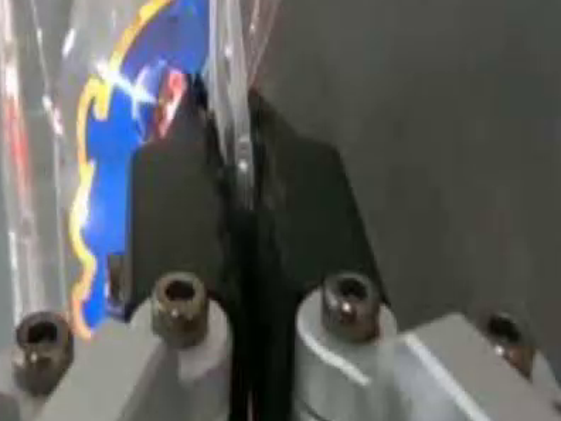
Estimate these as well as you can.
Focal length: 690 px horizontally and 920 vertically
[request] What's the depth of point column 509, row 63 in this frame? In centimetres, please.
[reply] About 15.4 centimetres
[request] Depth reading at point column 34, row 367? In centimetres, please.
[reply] About 8.6 centimetres
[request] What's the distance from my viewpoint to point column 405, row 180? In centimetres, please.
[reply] About 16.2 centimetres
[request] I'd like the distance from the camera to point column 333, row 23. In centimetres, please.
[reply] About 17.0 centimetres
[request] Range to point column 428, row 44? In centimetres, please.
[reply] About 16.1 centimetres
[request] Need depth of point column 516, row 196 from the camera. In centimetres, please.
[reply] About 15.3 centimetres
